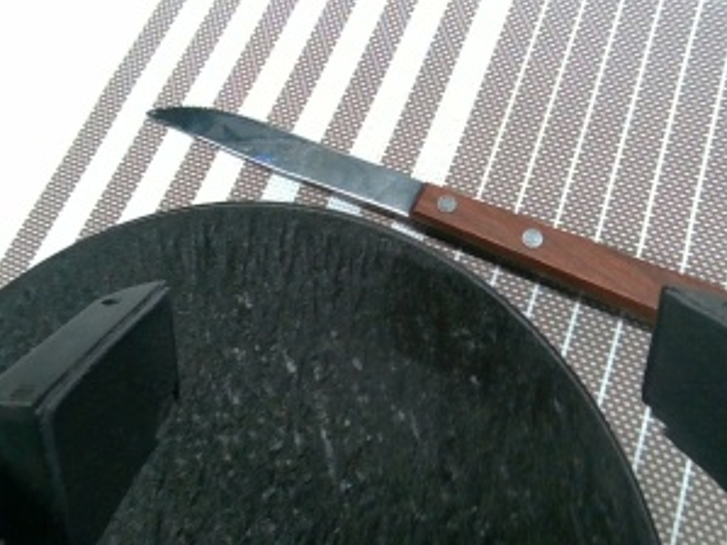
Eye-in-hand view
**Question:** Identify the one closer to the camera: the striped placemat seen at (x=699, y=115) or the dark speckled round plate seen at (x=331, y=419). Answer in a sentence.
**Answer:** I'd say the dark speckled round plate.

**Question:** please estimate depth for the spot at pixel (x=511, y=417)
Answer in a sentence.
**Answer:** The camera is 13.0 cm from the spot at pixel (x=511, y=417).

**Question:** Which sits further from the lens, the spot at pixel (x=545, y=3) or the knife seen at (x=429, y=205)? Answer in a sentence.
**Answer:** The spot at pixel (x=545, y=3) is further.

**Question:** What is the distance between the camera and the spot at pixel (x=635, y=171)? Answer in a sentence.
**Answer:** The depth is 17.1 cm.

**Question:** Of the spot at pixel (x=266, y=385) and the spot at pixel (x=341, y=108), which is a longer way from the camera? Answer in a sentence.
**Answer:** The spot at pixel (x=341, y=108) is more distant.

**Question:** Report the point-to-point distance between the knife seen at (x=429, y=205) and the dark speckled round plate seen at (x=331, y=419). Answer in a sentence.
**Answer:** I get 7.0 cm.

